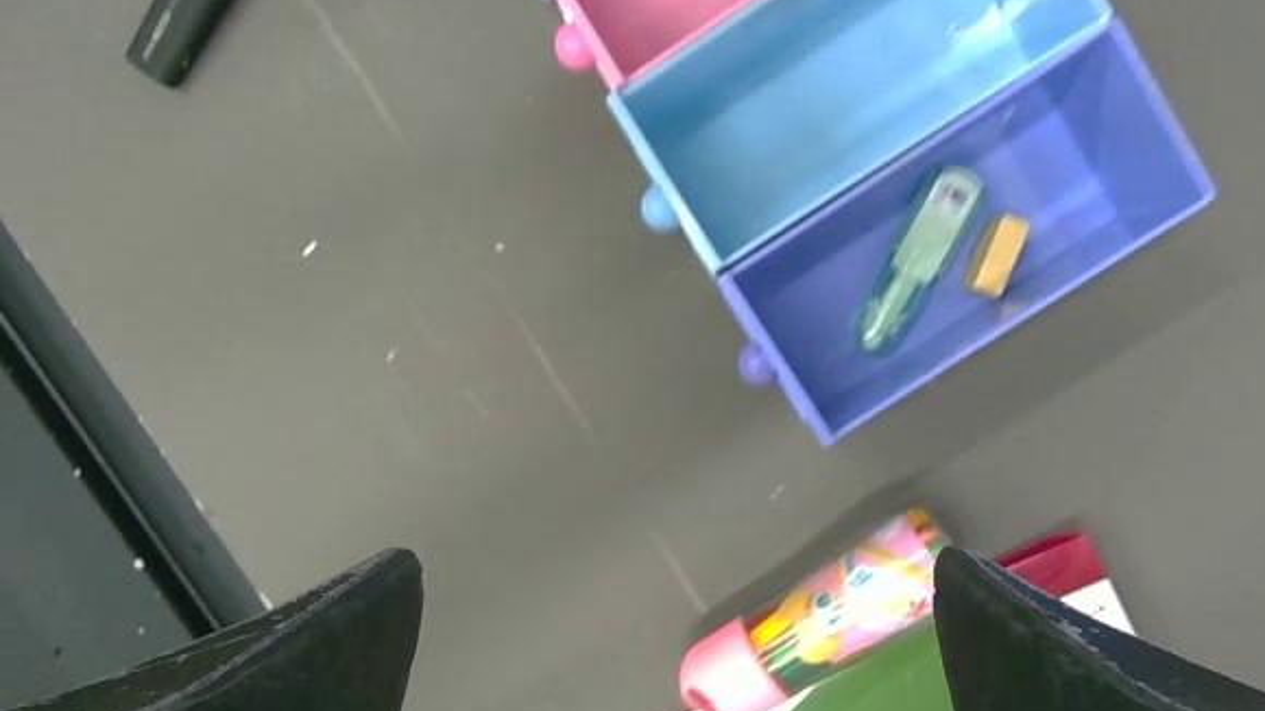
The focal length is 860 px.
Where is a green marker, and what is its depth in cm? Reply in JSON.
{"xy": [928, 247], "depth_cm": 36.3}
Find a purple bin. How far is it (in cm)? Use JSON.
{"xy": [1082, 151], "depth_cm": 36.6}
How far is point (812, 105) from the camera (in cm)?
37.3
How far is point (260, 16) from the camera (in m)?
0.385
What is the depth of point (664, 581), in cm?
40.3
